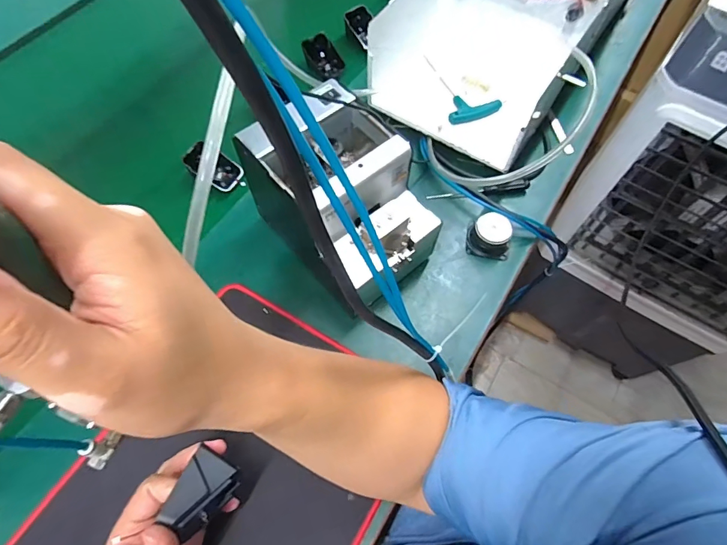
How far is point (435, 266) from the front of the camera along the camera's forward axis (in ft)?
1.688

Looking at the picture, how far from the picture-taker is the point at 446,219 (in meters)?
0.560

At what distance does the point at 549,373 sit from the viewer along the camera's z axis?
1145mm

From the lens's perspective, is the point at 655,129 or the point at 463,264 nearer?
the point at 463,264

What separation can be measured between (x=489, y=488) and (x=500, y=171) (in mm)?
387

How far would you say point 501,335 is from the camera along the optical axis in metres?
1.179

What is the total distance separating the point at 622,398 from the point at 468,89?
2.949 ft

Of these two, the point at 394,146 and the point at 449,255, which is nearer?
the point at 394,146

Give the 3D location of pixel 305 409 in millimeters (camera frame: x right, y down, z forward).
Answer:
(-30, 71, 224)

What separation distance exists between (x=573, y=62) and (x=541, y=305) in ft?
2.511

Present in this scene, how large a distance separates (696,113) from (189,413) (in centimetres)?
67.2

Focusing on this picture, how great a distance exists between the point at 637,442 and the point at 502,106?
471 mm

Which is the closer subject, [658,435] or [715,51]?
[658,435]

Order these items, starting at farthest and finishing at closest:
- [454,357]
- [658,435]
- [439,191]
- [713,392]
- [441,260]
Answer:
[713,392]
[439,191]
[441,260]
[454,357]
[658,435]

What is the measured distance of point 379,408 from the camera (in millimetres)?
288

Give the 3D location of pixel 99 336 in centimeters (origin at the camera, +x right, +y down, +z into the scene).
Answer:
(-8.4, 2.0, 13.7)

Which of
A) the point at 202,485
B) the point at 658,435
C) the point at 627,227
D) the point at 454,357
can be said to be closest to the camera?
the point at 658,435

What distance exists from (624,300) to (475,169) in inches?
21.03

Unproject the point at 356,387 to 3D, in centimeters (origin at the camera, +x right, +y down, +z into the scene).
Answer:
(-0.4, 7.3, 27.3)

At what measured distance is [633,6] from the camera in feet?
2.322

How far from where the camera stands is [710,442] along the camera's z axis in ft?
0.698

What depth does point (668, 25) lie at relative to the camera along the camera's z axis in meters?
0.840

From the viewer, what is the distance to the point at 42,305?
0.408 feet
